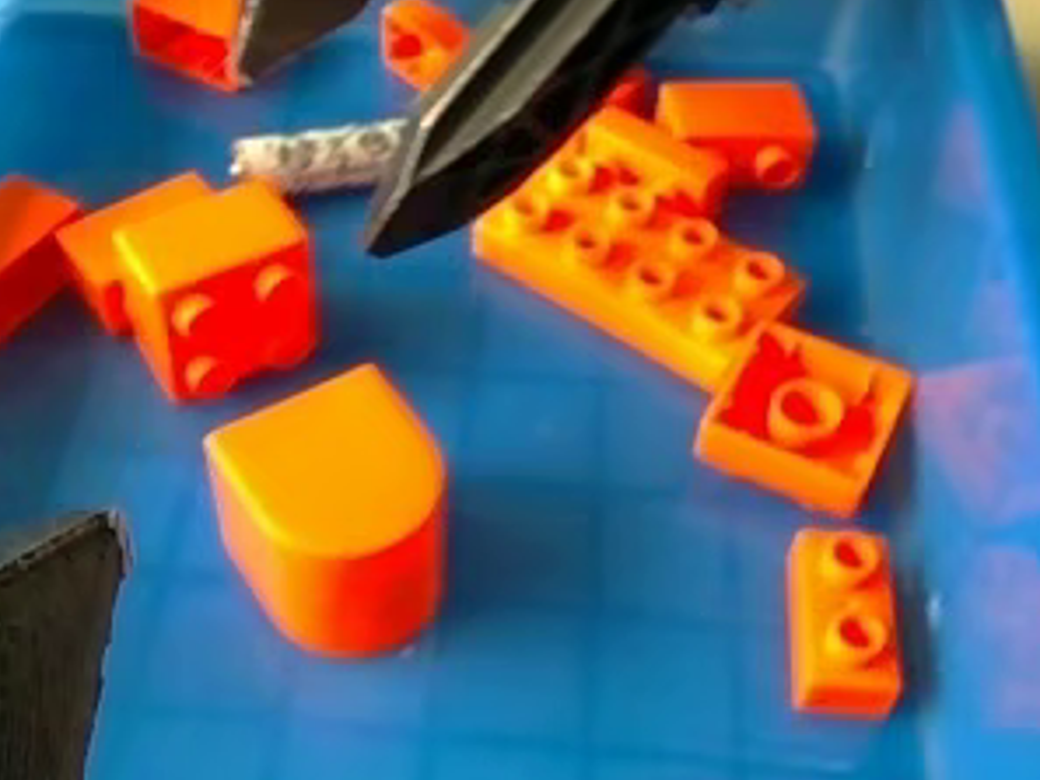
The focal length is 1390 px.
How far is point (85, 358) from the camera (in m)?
0.259
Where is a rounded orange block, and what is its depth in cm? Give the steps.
Pixel: (330, 473)
Opposite edges: (290, 400), (395, 645)
Apparent size = √((395 - 290)² + (645 - 400)²) = 267 px
Actual size ≈ 4.2 cm
Distance from the camera = focal length × actual size / apparent size = 1390 × 4.2 / 267 = 21.9 cm
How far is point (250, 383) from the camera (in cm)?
25.7
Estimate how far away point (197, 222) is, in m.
0.245
